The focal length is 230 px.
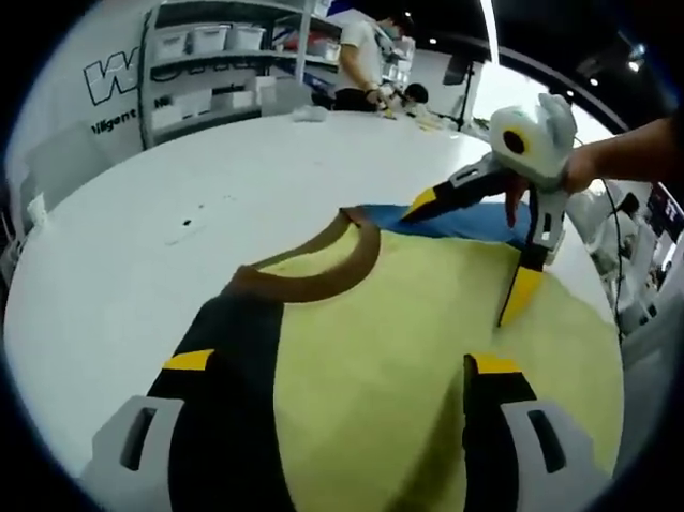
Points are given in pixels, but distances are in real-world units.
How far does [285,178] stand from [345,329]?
0.799 feet

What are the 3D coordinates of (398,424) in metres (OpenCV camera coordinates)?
(0.029, 0.090, 0.094)

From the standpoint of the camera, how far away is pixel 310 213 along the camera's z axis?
24.0cm

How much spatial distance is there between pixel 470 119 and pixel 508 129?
3811mm

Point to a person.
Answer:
(357, 58)

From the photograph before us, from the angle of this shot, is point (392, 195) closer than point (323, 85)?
Yes

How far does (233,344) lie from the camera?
0.377 feet

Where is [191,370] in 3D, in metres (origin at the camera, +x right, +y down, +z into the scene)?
(-0.068, 0.051, 0.077)

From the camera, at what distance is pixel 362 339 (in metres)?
0.134

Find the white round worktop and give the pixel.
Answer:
[160, 213]

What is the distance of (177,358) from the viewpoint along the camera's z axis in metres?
0.083

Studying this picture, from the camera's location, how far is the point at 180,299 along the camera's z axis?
0.139m

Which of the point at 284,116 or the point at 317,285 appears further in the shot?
the point at 284,116

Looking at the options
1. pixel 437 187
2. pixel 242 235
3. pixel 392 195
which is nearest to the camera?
pixel 242 235

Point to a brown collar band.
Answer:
(322, 281)

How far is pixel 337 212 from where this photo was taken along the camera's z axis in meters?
0.248

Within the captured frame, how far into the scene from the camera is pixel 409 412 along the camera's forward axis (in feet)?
0.327

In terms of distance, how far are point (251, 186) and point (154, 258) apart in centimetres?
15.9

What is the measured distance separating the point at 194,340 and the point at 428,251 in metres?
0.205

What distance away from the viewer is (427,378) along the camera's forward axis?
11.6 centimetres
